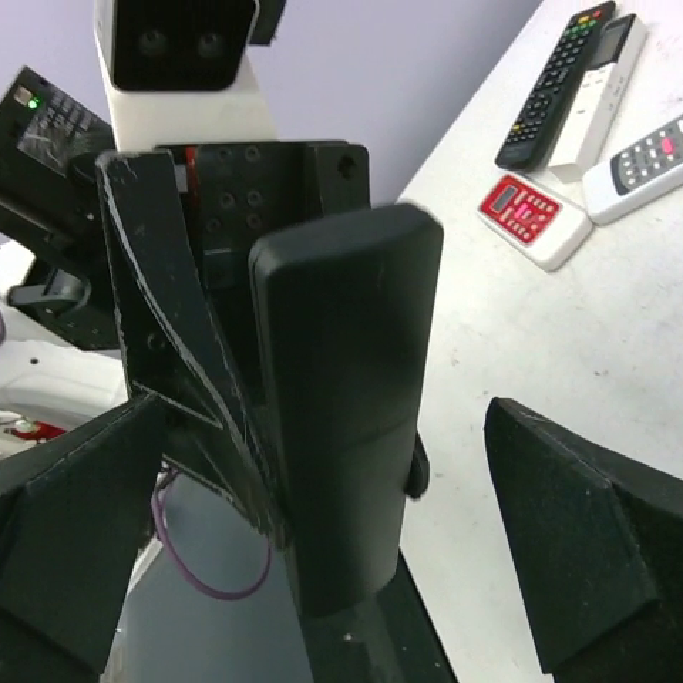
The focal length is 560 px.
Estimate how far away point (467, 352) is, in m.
0.505
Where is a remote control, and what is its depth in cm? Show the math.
Position in the image: (538, 221)
Opposite edges: (513, 245), (554, 194)
Apparent size = sqrt((554 - 513)^2 + (245 - 194)^2) = 65 px
Real size: about 5.4 cm
Depth = focal length * real size / apparent size = 560 * 5.4 / 65 = 46.5 cm
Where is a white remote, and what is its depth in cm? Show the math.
Position in the image: (601, 91)
Opposite edges: (578, 90), (618, 105)
Apparent size = sqrt((618 - 578)^2 + (105 - 90)^2) = 43 px
Real size: about 3.6 cm
Depth = focal length * real size / apparent size = 560 * 3.6 / 43 = 46.9 cm
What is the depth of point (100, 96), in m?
0.597
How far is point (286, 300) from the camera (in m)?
0.103
